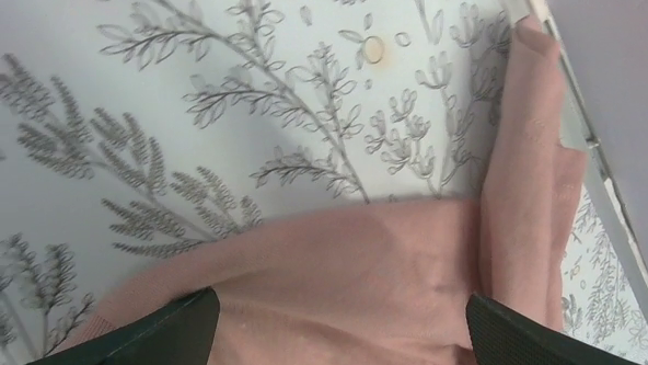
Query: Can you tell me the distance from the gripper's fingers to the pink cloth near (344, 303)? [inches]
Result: 0.8 in.
